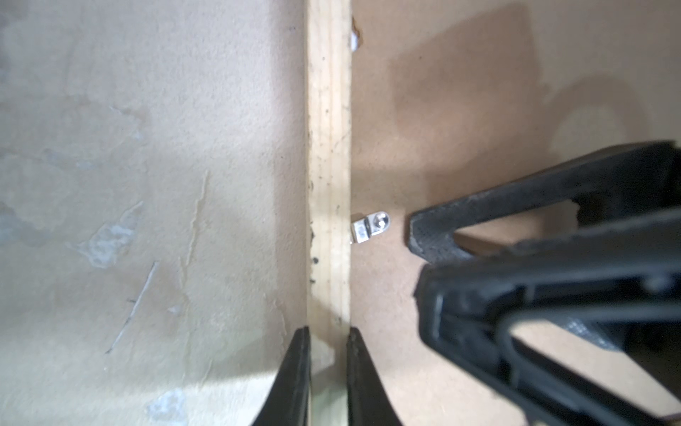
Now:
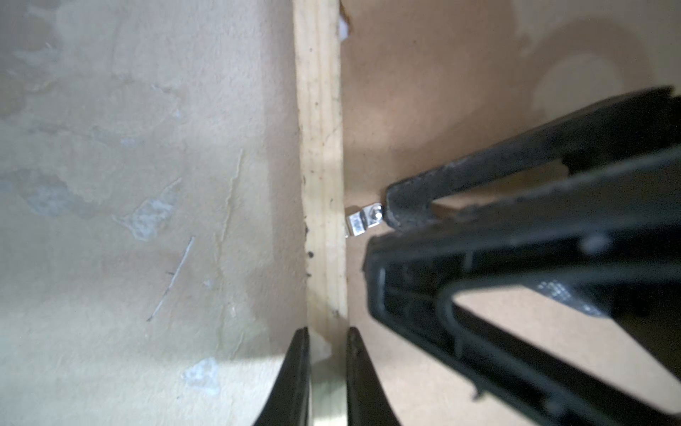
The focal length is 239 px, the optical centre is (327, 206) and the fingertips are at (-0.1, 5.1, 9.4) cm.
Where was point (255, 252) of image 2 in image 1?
[223, 275]
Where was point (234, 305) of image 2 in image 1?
[201, 331]
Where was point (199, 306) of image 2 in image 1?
[164, 335]
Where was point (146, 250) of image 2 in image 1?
[105, 278]
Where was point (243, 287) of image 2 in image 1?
[211, 312]
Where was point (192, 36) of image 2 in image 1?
[152, 57]
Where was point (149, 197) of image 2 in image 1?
[107, 222]
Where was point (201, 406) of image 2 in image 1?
out of view
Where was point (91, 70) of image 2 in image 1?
[42, 91]
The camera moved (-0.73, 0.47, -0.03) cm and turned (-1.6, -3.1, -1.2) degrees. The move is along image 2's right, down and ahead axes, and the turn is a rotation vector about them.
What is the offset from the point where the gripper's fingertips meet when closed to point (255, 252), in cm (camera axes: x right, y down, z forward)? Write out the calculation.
Match in image 1: (223, 275)
Lens distortion: small
With the camera's turn undone = (223, 275) rotated by (1.6, 3.1, 1.2) degrees = (237, 264)
Disparity in x = 237 - 255 = -18 px
Pixels from centre = 237 - 327 = -90 px
Depth = (focal length * move right - pixels from centre * move ahead) / disparity = (239 * (-0.73) - (-90) * (-0.03)) / (-18) = (-174.47 - 2.7) / (-18) = -177.17 / (-18) = 9.8 cm
Right of the camera = (x - centre x) * depth / focal length = (255 - 327) * 9.8 / 239 = -3.0 cm
Down from the camera = (y - centre y) * depth / focal length = (252 - 206) * 9.8 / 239 = 1.9 cm
Offset = (right, down, depth) - fingertips = (-3.0, 1.9, 9.8) - (-0.1, 5.1, 9.4) = (-2.9, -3.2, 0.4) cm
Is that point where the fingertips would close? no
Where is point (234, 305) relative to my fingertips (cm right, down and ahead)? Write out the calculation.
Match in image 1: (201, 331)
Lens distortion: small
With the camera's turn undone = (201, 331) rotated by (1.6, 3.1, 1.2) degrees = (216, 317)
Disparity in x = 216 - 234 = -18 px
Pixels from centre = 216 - 327 = -111 px
Depth = (focal length * move right - pixels from centre * move ahead) / disparity = (239 * (-0.73) - (-111) * (-0.03)) / (-18) = (-174.47 - 3.33) / (-18) = -177.8 / (-18) = 9.9 cm
Right of the camera: about -3.8 cm
Down from the camera: about 3.8 cm
Offset = (right, down, depth) - fingertips = (-3.8, 3.8, 9.9) - (-0.1, 5.1, 9.4) = (-3.7, -1.3, 0.5) cm
Is that point where the fingertips would close? maybe
